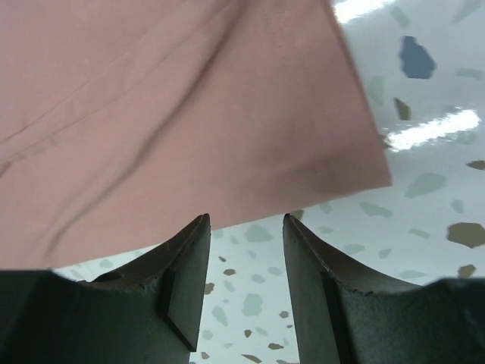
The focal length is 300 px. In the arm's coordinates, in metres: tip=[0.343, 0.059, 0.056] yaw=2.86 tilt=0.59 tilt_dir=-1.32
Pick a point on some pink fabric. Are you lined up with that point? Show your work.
Pink fabric: at (154, 114)
Going straight down, the gripper lands at: (269, 189)
Gap right in the image ≈ -0.077 m
Gap up in the image ≈ 0.044 m
Image right, in the arm's axes = (cos(yaw), sin(yaw)) = (cos(2.86), sin(2.86)) = (-0.961, 0.278)
Image up, in the arm's axes = (-sin(yaw), cos(yaw)) = (-0.278, -0.961)
Move = gap right × image right + gap up × image up = -0.077 × (-0.961, 0.278) + 0.044 × (-0.278, -0.961) = (0.062, -0.064) m
Target = tip + move = (0.343, 0.059) + (0.062, -0.064) = (0.405, -0.005) m
Distance to move = √(0.062² + (-0.064)²) = 0.089 m
Lined up (within 0.02 m)? 0.089 ≥ 0.02, so no
